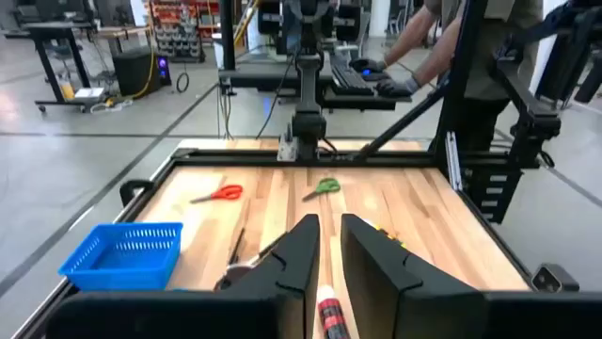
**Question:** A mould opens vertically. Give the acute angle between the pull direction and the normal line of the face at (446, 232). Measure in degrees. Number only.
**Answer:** 0

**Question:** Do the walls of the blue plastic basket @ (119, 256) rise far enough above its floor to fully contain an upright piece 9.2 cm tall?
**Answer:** no

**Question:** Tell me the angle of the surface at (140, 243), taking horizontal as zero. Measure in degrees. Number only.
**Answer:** 74

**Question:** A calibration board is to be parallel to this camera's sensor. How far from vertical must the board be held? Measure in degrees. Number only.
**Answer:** 31

